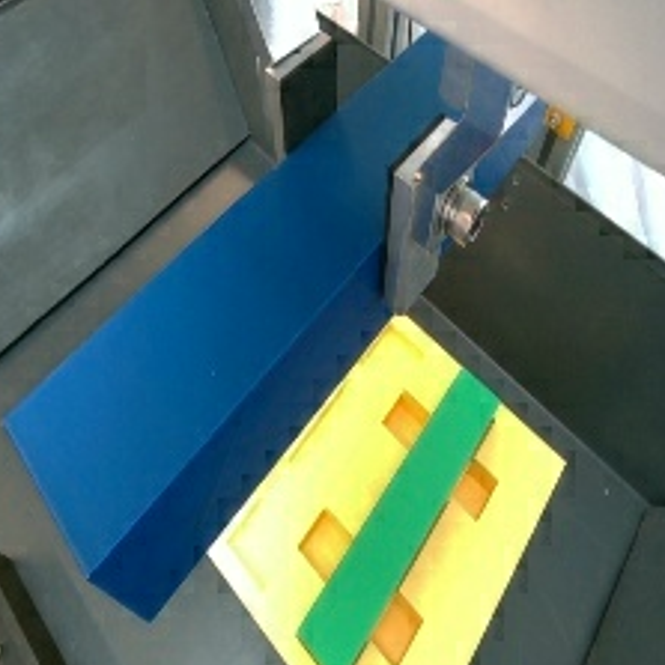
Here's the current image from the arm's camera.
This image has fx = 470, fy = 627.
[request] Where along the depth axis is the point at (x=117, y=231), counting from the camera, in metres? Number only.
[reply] 0.518
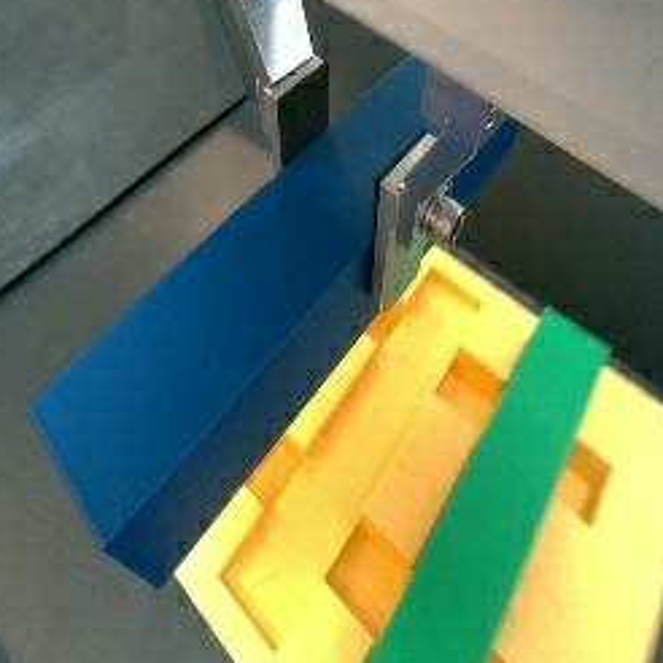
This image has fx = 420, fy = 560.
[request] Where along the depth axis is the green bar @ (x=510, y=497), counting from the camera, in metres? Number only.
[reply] 0.198
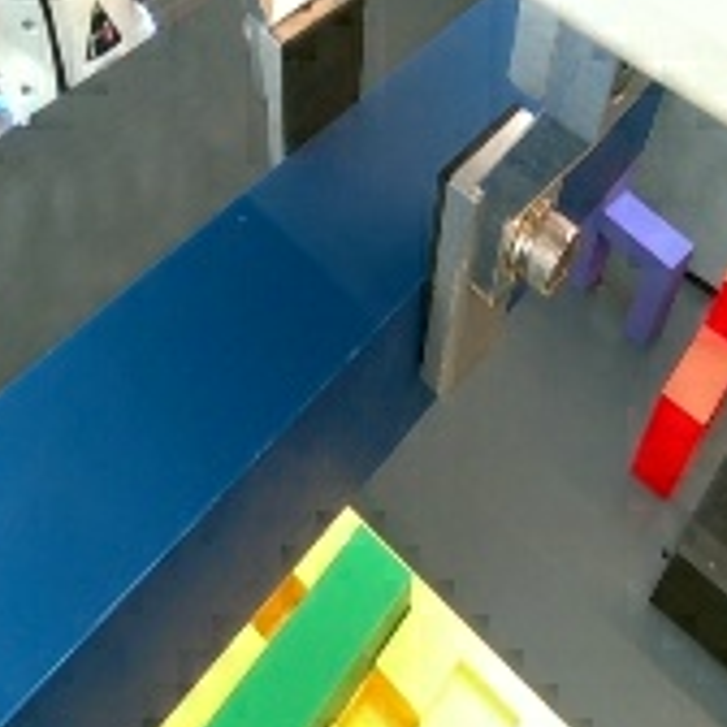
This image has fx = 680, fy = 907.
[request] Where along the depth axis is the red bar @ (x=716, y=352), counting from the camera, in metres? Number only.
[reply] 0.460
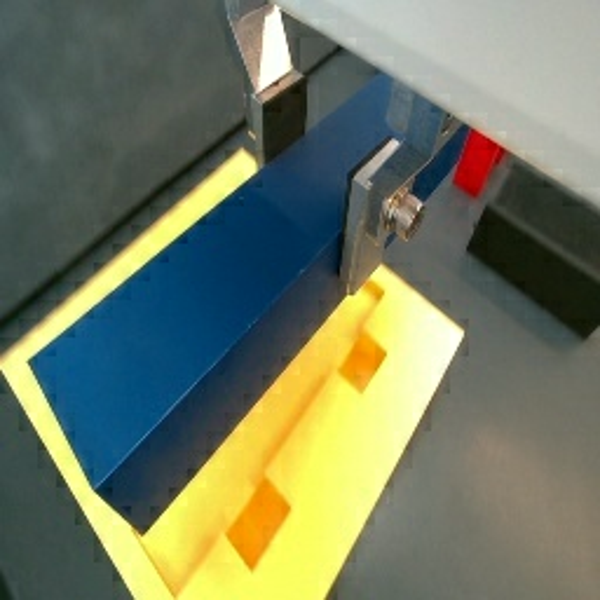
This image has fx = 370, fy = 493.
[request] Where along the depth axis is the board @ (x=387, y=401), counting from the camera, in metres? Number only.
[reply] 0.238
